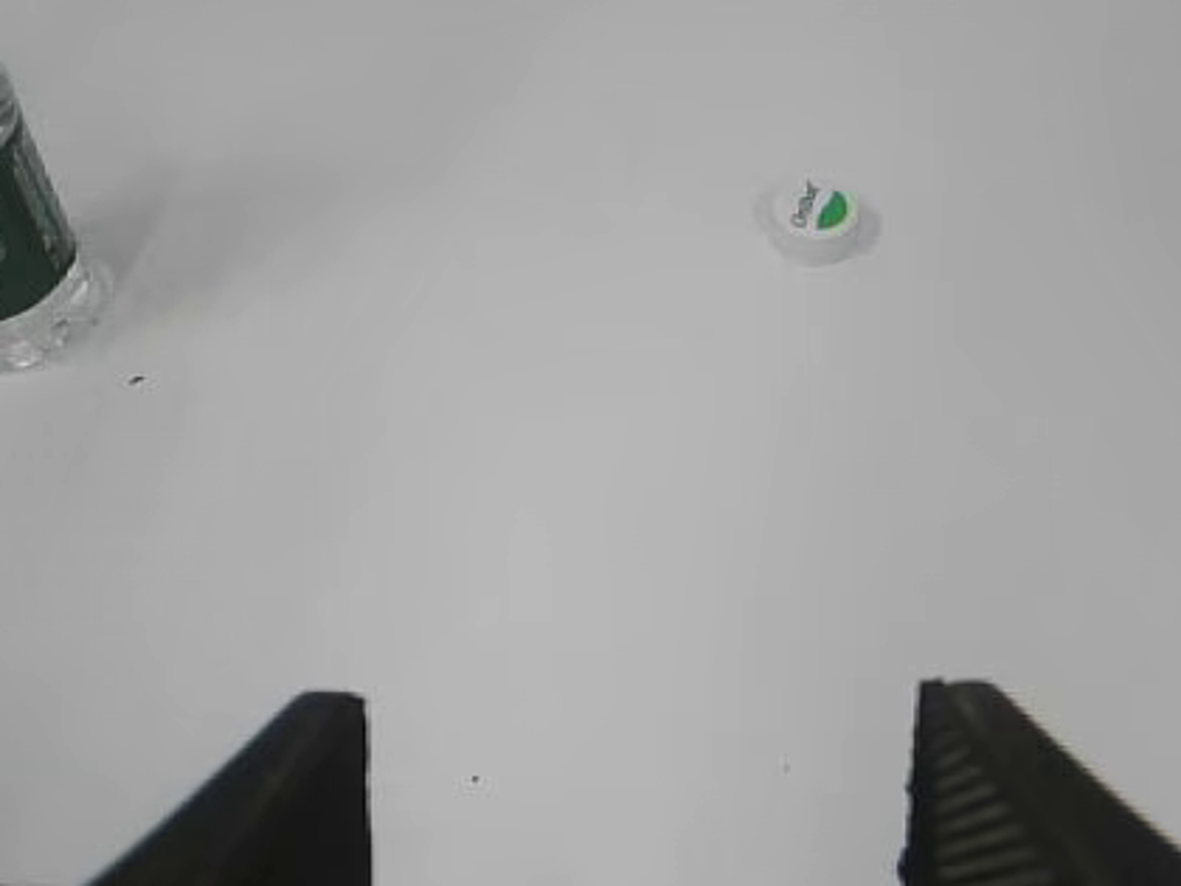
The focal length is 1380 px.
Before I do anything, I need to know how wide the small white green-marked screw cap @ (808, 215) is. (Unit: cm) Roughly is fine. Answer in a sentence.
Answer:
The real-world width of the small white green-marked screw cap @ (808, 215) is close to 3 centimeters.
